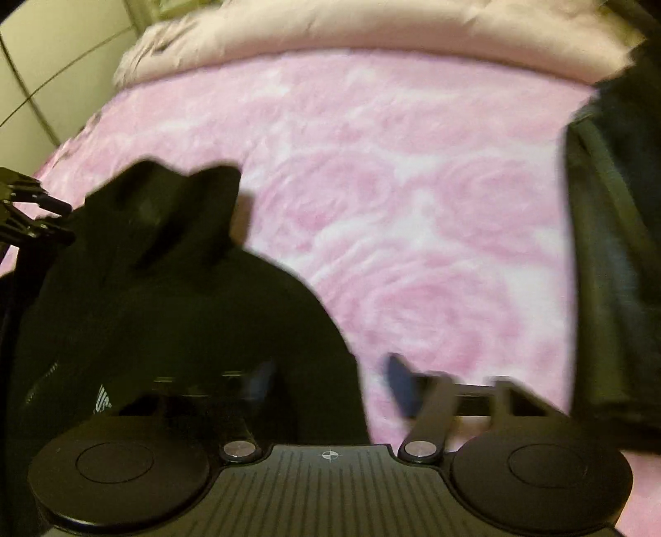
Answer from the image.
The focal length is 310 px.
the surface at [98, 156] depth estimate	35.5 centimeters
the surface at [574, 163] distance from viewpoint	16.0 centimeters
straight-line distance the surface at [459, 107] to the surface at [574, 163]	15.0 centimeters
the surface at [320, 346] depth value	13.8 centimeters
